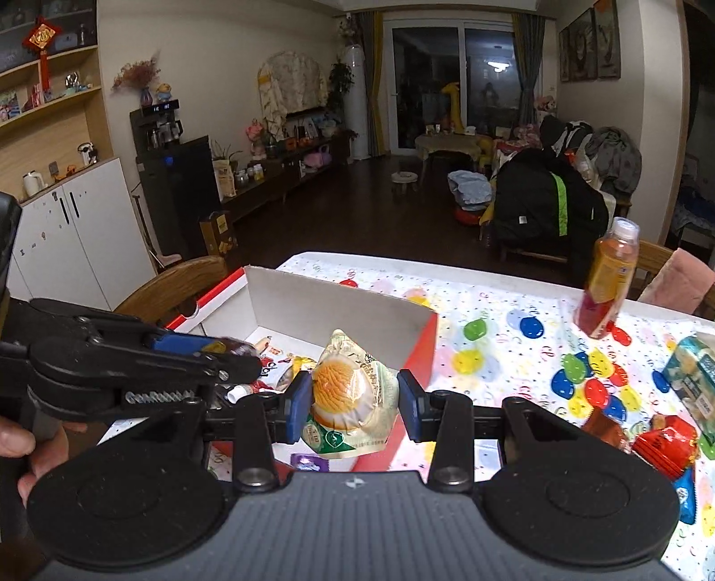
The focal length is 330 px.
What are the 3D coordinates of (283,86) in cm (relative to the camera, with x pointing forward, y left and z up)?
(296.6, 73.9, 223.5)

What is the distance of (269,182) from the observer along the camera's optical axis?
285.4 cm

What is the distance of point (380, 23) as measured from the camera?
3497mm

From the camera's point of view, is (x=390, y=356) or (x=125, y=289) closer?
(x=390, y=356)

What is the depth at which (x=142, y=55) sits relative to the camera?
1530 mm

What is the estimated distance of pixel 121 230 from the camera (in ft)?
5.222

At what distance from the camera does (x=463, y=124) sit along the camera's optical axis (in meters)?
3.995

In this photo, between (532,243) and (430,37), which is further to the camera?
(430,37)

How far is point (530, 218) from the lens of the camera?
1.622 meters

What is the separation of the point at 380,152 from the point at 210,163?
120.85 inches

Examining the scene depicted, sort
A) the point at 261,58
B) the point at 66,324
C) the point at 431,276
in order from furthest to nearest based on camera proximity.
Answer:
1. the point at 261,58
2. the point at 431,276
3. the point at 66,324

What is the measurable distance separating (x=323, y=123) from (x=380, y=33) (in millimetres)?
1663

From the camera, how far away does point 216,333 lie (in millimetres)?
428

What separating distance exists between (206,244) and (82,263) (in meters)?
0.965

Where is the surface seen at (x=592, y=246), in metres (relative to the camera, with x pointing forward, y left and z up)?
(1.487, -1.316, 0.288)

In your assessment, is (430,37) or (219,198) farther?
(430,37)

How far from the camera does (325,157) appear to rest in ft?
12.284

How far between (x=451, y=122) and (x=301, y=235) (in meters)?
2.954

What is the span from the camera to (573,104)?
99.38 inches

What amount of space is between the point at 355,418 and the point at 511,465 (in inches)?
3.12

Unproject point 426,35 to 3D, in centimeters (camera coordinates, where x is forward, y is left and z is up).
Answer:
(349.9, -101.9, 362.6)

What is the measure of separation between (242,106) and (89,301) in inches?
86.17

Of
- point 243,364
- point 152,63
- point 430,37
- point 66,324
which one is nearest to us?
point 66,324
